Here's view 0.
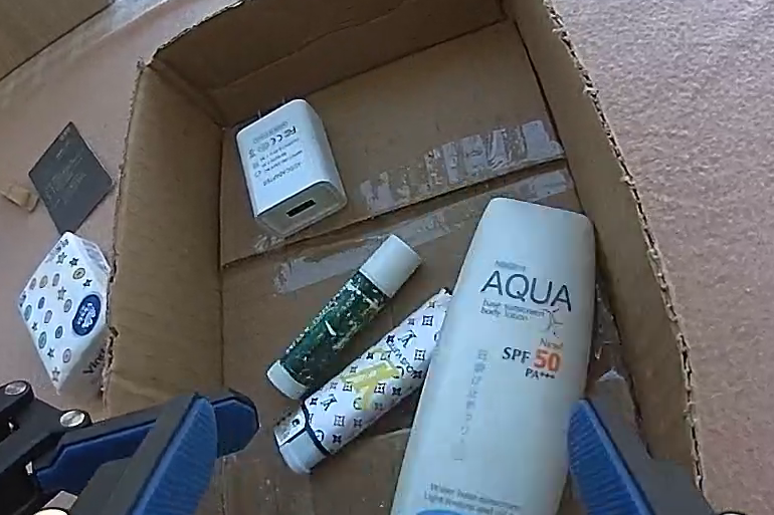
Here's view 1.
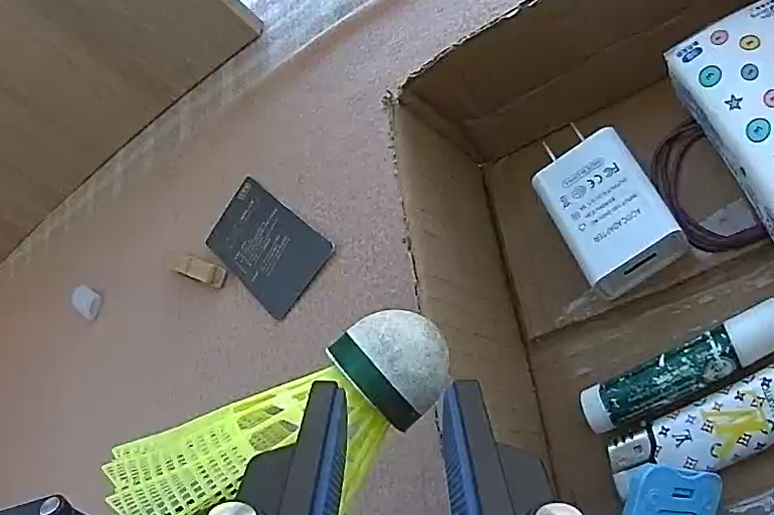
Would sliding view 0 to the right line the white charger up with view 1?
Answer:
Yes
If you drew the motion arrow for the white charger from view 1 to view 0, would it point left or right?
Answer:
Left
